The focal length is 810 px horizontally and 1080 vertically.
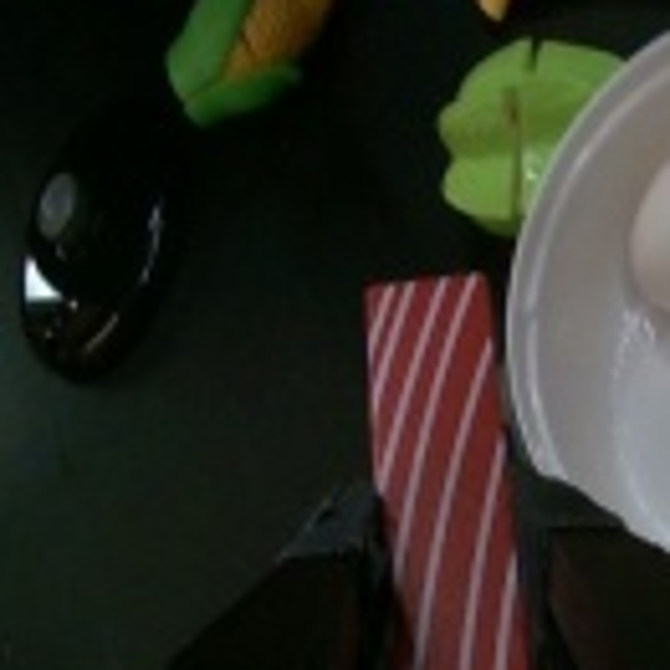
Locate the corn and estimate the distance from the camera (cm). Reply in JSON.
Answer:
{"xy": [253, 28], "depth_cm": 35.9}

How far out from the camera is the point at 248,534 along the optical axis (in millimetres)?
317

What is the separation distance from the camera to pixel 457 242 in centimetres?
29.6

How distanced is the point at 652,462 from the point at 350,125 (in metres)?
0.177

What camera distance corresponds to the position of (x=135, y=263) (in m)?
0.391

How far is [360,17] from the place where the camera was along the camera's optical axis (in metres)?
0.367

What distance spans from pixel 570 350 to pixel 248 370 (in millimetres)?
155

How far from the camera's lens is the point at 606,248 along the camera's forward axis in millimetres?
233

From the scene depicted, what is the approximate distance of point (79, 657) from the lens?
0.356 m

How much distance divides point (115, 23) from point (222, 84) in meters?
0.157

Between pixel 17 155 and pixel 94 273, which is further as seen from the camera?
pixel 17 155

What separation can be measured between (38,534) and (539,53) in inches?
11.41

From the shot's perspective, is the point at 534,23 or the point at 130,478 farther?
the point at 130,478

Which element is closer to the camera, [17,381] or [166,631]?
[166,631]

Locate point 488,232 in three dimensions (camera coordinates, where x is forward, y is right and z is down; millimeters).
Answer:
(288, 55, -27)

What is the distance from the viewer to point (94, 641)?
354 millimetres

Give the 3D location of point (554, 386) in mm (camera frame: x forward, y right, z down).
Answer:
(224, 62, 11)

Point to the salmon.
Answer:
[447, 529]

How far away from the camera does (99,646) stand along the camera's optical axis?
351 millimetres
